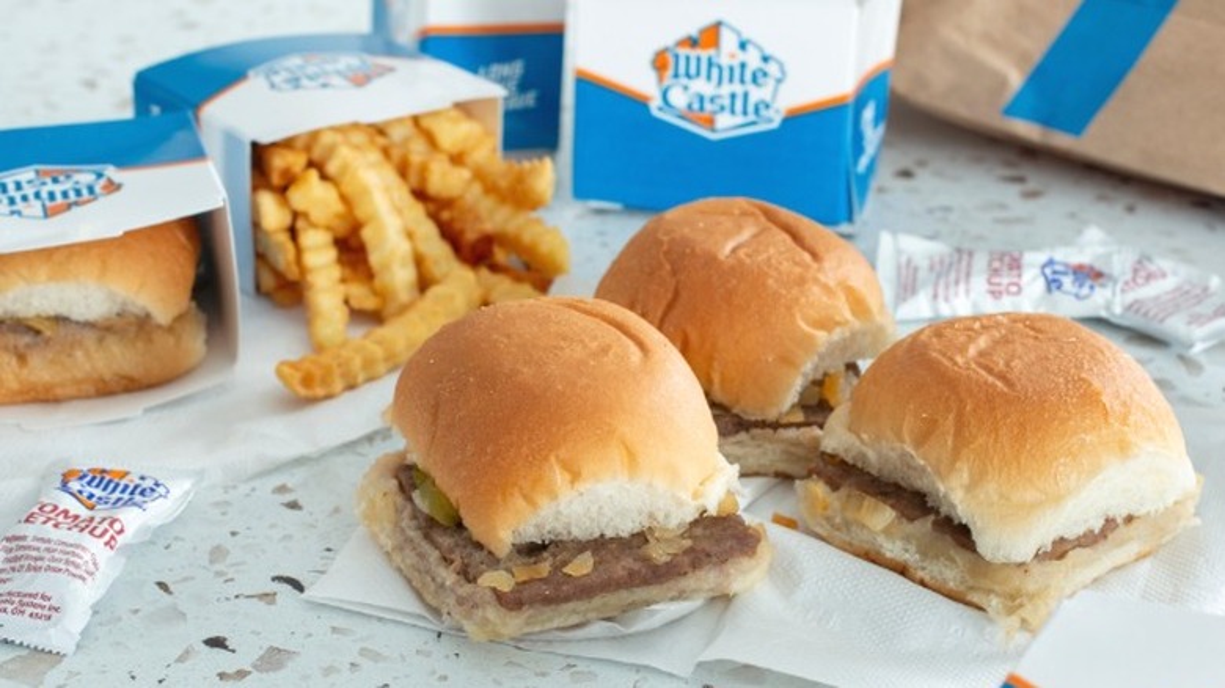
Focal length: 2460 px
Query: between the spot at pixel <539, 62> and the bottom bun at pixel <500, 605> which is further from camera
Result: The spot at pixel <539, 62>.
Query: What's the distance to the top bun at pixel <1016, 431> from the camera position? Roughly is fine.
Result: Roughly 0.45 metres.
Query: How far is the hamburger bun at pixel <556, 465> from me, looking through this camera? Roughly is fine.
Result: Roughly 0.43 metres.
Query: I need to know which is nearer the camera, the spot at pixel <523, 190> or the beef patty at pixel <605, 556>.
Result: The beef patty at pixel <605, 556>.
